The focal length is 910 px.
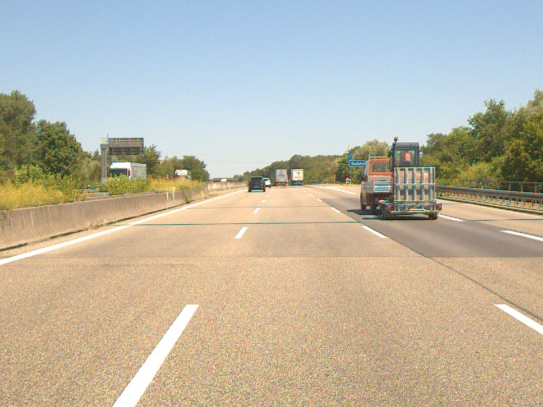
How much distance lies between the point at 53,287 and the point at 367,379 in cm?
697

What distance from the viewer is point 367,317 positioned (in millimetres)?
10094

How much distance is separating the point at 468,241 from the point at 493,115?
57.1 meters

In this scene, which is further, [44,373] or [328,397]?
[44,373]

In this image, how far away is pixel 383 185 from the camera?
36091 millimetres

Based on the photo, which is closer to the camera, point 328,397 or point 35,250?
point 328,397

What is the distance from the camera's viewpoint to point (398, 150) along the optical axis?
32641 millimetres

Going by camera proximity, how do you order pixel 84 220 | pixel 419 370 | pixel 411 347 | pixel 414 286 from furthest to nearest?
pixel 84 220 > pixel 414 286 > pixel 411 347 > pixel 419 370

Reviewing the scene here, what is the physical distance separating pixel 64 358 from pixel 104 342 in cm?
76

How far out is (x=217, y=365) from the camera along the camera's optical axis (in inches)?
298

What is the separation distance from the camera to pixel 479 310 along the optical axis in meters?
10.5

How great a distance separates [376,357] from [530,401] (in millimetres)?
1773

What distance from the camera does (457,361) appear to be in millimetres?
7700

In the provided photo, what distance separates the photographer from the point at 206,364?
7667 millimetres

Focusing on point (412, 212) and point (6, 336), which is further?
point (412, 212)

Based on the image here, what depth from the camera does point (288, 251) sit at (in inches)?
747

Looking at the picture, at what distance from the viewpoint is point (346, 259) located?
17072 mm

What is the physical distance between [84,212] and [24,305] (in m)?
16.8

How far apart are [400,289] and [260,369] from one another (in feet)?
18.0

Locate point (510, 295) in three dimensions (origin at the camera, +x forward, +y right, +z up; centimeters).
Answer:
(1184, 315, -116)

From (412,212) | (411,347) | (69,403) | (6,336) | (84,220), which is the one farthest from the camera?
(412,212)

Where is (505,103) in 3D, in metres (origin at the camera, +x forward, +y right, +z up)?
(75.41, 19.76, 8.03)

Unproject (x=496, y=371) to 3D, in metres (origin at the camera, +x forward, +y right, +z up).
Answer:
(7.30, 1.82, -1.29)
